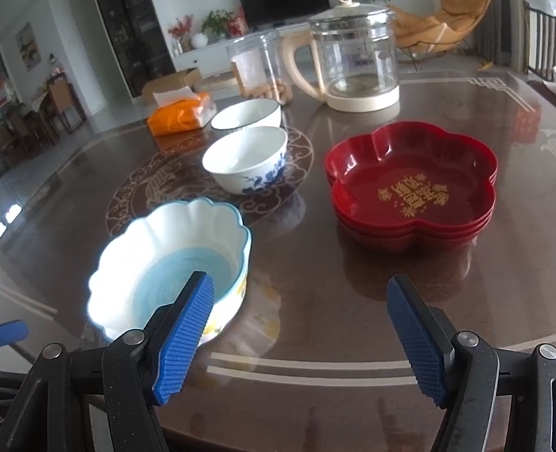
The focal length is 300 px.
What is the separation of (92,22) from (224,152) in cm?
467.9

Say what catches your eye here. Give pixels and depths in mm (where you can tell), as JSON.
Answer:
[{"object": "clear plastic jar", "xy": [259, 69]}, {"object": "dark-rimmed white bowl", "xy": [247, 116]}, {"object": "orange tissue pack", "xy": [181, 113], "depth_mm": 597}, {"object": "brown patterned table", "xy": [545, 265], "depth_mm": 194}, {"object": "glass kettle", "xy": [354, 62]}]

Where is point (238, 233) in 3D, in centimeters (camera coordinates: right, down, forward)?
(-3.6, 0.7, 27.2)

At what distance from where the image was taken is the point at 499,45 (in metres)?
1.55

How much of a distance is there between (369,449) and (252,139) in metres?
0.38

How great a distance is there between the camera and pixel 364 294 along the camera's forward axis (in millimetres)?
244

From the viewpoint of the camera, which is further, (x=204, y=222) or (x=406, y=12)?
(x=406, y=12)

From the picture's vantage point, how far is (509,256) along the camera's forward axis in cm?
21.8

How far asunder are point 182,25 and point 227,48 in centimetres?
286.6

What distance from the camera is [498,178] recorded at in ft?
0.94

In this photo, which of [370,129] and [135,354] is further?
[370,129]

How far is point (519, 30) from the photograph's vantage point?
1.32m

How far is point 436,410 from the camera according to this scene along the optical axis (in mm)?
157

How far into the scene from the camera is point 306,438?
6.74 inches

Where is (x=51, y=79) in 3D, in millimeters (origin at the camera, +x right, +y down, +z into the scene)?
(-3327, -1972, 3054)

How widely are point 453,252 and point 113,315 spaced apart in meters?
0.33

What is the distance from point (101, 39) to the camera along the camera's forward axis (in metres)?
3.22

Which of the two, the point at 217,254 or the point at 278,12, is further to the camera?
the point at 278,12
